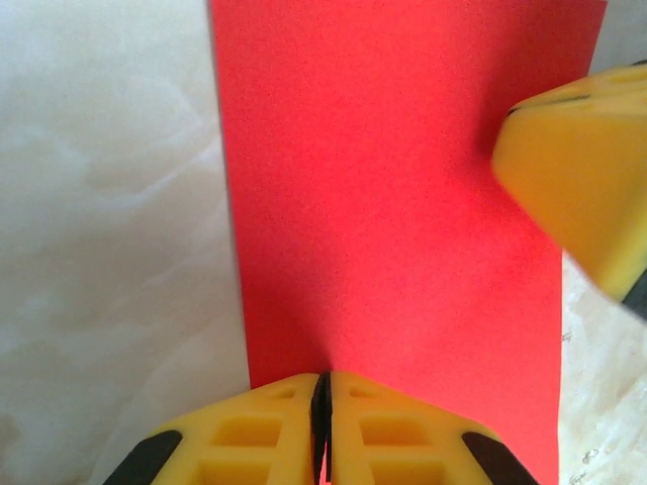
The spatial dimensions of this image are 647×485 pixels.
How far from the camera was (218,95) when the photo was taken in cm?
6.9

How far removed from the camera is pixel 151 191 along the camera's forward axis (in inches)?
2.65

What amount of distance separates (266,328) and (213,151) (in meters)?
0.037

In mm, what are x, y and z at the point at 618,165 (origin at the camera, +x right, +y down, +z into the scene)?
(52, -14, 68)

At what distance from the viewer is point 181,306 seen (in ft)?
0.243

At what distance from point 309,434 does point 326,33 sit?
0.237 ft

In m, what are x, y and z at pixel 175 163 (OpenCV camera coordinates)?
(-0.024, -0.014, 0.068)

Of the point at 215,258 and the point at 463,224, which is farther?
the point at 463,224

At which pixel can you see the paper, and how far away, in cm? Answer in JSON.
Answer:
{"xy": [394, 202], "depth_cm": 9.1}

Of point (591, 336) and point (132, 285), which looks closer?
point (132, 285)

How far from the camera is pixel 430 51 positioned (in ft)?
0.282

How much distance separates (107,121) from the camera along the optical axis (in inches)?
2.45

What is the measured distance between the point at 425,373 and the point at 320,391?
1.50 inches

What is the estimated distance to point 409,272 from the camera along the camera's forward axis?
3.86 inches

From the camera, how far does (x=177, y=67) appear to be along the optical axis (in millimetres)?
65

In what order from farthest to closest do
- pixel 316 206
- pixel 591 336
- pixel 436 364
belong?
1. pixel 591 336
2. pixel 436 364
3. pixel 316 206

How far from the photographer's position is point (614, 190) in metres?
0.069
